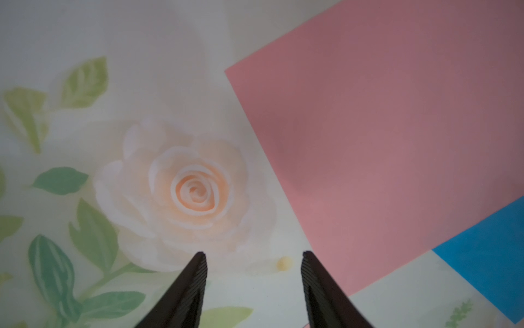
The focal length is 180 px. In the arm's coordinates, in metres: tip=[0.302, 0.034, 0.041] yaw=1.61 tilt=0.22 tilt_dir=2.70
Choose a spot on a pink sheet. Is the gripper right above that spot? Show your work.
Pink sheet: at (381, 99)
Going straight down, the gripper lands at: (252, 227)
Offset right in the picture ~ 0.082 m
Offset up in the picture ~ 0.077 m
Picture right, in the arm's axes = (cos(yaw), sin(yaw)) = (cos(1.61), sin(1.61)) = (-0.039, 0.999)
Picture up, in the arm's axes = (-sin(yaw), cos(yaw)) = (-0.999, -0.039)
Move = offset right * picture right + offset up * picture up = 0.082 * (-0.039, 0.999) + 0.077 * (-0.999, -0.039) = (-0.080, 0.079) m
Goal = tip + move = (0.302, 0.034) + (-0.080, 0.079) = (0.222, 0.113) m
Length of the move = sqrt((-0.080)**2 + 0.079**2) = 0.112 m
Lined up (within 0.02 m)? 0.112 >= 0.02, so no
